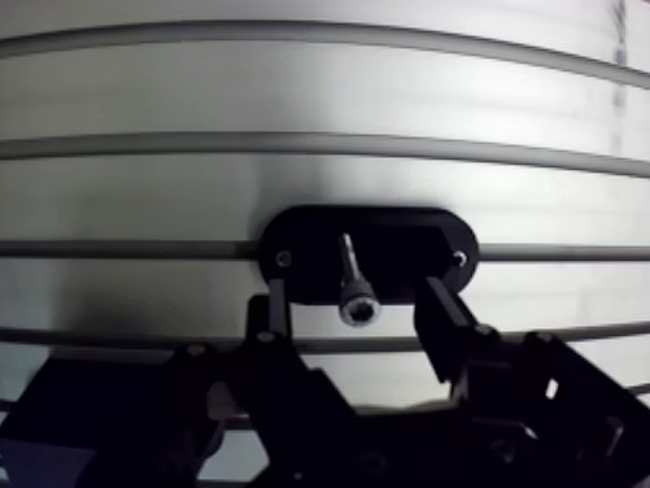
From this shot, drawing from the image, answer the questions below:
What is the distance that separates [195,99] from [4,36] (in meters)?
0.100

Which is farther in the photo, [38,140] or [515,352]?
[38,140]

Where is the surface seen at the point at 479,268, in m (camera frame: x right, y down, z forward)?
(0.079, 0.012, 0.245)

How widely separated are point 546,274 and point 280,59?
0.576 feet

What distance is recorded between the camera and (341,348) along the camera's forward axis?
254 mm

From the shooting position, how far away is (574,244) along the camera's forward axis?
0.253m

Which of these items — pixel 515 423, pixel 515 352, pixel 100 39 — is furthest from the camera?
pixel 100 39

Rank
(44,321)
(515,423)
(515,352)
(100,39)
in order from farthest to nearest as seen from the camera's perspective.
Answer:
(44,321) → (100,39) → (515,352) → (515,423)

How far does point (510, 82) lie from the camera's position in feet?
0.718

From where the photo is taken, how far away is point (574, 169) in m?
0.239

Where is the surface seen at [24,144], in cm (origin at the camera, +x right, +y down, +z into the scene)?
(-14.2, -4.8, 20.3)

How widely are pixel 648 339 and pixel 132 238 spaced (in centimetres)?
32.0

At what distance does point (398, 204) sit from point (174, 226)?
0.104 m

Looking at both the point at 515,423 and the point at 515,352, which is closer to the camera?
the point at 515,423

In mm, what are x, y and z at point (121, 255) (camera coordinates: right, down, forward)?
(-98, 5, 226)

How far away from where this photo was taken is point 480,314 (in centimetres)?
25.3

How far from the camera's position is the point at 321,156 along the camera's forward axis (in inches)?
8.64

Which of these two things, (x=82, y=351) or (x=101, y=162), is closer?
(x=101, y=162)

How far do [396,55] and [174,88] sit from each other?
0.099 m

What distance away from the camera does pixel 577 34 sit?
0.215 meters

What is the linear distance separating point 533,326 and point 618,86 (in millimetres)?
140

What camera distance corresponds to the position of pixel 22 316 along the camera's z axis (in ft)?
0.734

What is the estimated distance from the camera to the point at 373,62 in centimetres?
20.9
